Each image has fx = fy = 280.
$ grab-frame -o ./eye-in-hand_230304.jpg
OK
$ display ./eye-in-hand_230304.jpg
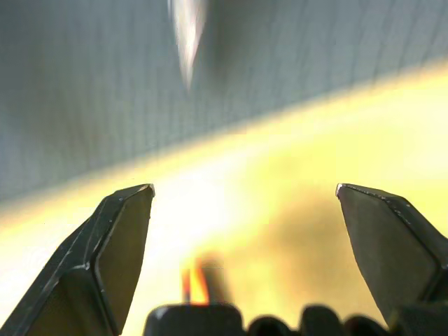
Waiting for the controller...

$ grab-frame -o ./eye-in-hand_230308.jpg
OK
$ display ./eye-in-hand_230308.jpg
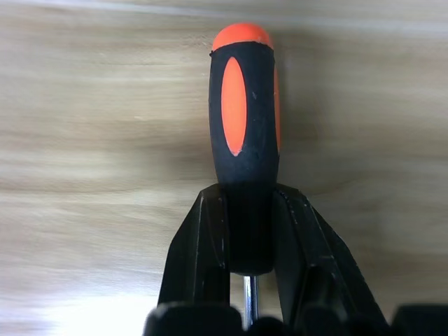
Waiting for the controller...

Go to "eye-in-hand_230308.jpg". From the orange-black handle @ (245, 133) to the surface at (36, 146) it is 9 cm.
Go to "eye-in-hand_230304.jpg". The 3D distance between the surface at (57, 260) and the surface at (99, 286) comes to 1 cm.
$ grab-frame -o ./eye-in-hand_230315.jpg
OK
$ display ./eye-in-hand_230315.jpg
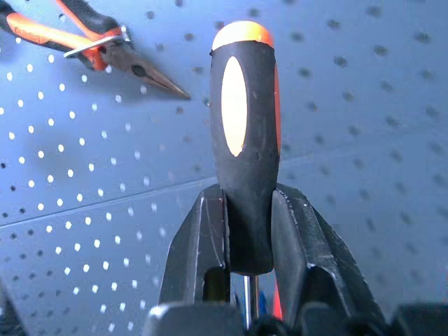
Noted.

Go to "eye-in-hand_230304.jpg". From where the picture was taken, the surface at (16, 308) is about 5 cm away.
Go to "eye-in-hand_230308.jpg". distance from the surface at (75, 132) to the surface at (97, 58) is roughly 3 cm
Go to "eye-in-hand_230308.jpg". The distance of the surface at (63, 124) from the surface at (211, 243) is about 9 cm.
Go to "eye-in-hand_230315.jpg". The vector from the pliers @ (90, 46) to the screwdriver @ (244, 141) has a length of 15 cm.
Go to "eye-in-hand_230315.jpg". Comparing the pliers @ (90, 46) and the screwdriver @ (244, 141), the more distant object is the pliers.
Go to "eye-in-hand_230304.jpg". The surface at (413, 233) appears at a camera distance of 7 cm.
